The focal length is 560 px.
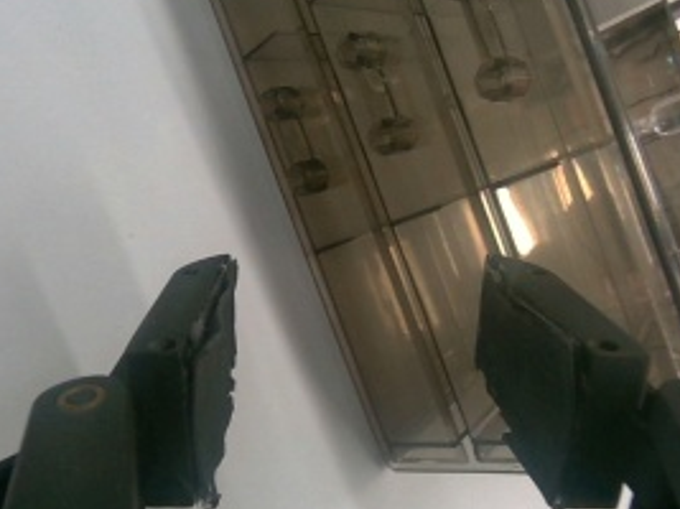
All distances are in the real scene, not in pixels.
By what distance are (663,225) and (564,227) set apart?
0.021m

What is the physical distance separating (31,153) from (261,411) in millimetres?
97

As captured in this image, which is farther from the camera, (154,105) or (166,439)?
(154,105)

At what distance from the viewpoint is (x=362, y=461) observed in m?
0.191

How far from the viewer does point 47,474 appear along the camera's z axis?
2.09 inches

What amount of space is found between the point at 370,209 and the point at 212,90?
6.7 centimetres

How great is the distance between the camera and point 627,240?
0.440 feet

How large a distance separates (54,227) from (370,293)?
96 millimetres

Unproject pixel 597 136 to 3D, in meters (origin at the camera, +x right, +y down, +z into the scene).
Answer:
(0.059, -0.027, 0.131)

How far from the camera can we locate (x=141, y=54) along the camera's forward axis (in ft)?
0.551

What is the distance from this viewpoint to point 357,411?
195 millimetres

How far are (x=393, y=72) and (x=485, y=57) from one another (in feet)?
0.087

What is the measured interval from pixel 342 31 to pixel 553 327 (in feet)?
0.384

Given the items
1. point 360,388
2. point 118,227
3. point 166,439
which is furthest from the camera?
point 360,388

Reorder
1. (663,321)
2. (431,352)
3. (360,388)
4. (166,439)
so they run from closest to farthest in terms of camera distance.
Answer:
1. (166,439)
2. (663,321)
3. (431,352)
4. (360,388)

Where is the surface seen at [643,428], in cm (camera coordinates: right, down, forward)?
(3.8, 2.2, 7.1)

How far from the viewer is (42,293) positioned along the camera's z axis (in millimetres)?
132

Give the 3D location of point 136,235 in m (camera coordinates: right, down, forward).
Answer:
(-0.057, -0.005, 0.153)

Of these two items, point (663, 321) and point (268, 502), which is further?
point (268, 502)

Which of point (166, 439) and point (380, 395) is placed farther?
point (380, 395)

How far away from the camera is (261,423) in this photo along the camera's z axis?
0.166 meters

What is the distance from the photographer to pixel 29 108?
0.140 m

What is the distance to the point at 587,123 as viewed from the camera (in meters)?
0.131
